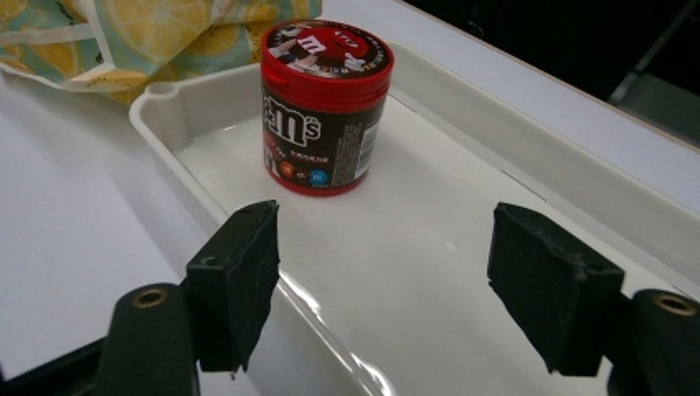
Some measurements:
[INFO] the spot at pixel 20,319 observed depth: 14.3 cm.
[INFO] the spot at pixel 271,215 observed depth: 9.3 cm.
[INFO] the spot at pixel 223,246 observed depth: 7.4 cm.
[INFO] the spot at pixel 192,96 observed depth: 20.8 cm.
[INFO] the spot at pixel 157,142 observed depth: 16.4 cm.
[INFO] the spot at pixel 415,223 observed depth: 20.8 cm.
